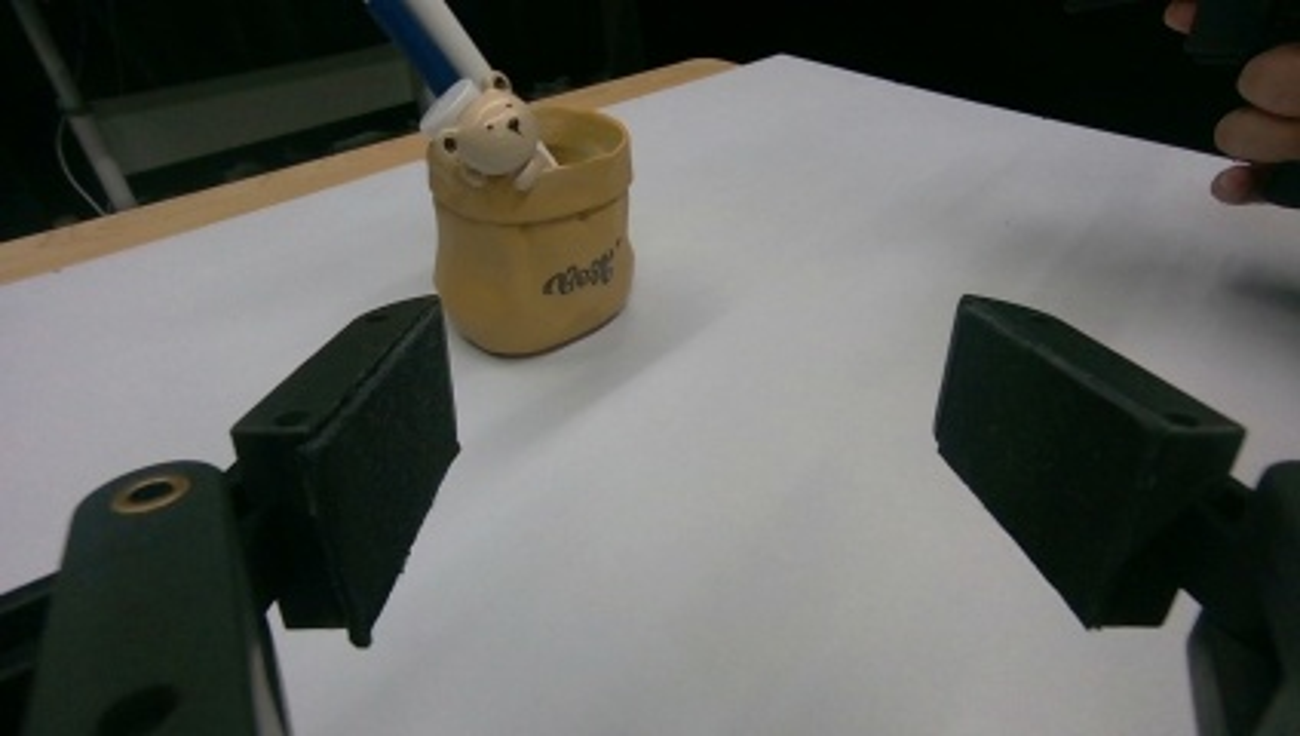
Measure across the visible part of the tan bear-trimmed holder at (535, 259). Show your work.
True span ~ 7.4 cm
Edges: (439, 238), (625, 225)
Apparent span = sqrt((625 - 439)**2 + (238 - 225)**2) = 186 px
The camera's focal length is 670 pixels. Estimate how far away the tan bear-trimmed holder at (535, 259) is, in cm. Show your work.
Distance = focal length * true span / apparent span = 670 * 7.4 / 186 = 26.7 cm
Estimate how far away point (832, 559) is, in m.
0.202
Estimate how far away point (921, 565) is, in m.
0.202
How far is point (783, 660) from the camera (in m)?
0.178
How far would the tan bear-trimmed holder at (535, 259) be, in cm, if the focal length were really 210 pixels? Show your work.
Distance = focal length * true span / apparent span = 210 * 7.4 / 186 = 8.4 cm
